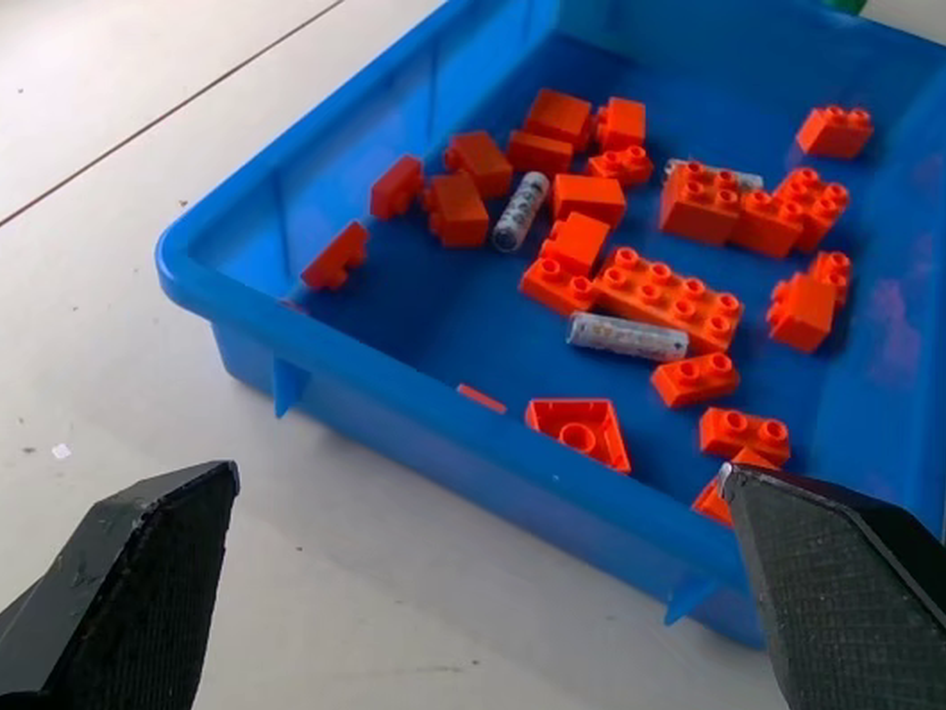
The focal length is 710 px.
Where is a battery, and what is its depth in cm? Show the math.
Position in the image: (592, 331)
Endpoints: (569, 326), (685, 348)
Apparent size = sqrt((685 - 569)^2 + (348 - 326)^2) = 118 px
Actual size ≈ 4.5 cm
Distance from the camera = focal length * actual size / apparent size = 710 * 4.5 / 118 = 27.1 cm
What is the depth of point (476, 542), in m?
0.228
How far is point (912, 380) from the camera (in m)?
0.219
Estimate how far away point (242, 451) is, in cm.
23.5
